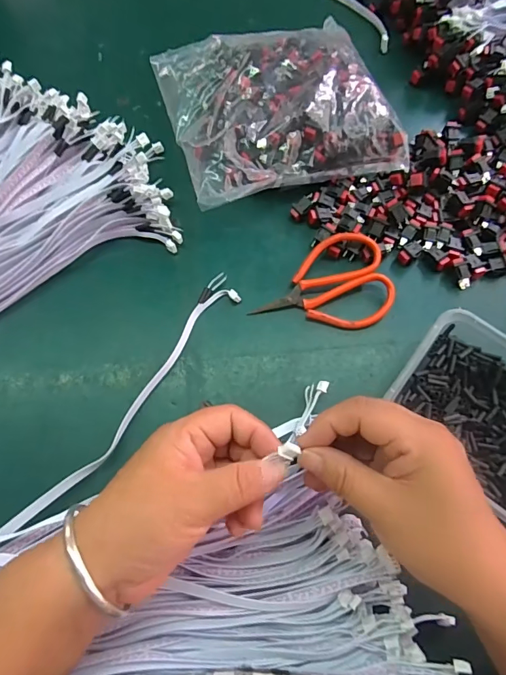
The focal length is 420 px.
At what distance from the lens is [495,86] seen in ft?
1.313

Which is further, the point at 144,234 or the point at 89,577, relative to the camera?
the point at 144,234

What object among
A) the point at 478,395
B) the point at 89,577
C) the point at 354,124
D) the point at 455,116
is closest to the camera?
the point at 89,577

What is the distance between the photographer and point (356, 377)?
335 mm

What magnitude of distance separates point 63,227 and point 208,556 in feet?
0.927

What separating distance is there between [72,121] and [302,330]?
27.1 cm

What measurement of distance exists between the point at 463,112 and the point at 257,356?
0.322m

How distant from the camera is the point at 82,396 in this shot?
0.327 m

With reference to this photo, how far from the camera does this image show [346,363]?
13.36 inches

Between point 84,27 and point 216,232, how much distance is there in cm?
30.9

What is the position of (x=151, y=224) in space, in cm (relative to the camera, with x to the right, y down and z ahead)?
(-8.6, -9.6, 35.9)

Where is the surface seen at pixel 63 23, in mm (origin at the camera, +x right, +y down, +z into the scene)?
(-212, -350, 473)

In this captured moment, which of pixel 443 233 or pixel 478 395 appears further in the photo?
pixel 443 233

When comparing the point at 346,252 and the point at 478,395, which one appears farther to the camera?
the point at 346,252

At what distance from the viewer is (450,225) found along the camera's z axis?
0.371 metres

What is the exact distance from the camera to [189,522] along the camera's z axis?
20.6 cm

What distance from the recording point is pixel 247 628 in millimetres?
261

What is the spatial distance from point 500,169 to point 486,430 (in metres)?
0.238

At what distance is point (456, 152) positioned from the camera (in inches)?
15.11

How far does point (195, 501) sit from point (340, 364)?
173mm

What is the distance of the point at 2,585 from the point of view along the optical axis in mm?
202

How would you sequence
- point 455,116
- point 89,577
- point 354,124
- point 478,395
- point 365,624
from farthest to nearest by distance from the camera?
point 455,116, point 354,124, point 478,395, point 365,624, point 89,577

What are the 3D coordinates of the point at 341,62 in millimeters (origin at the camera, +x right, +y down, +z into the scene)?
(78, -244, 375)
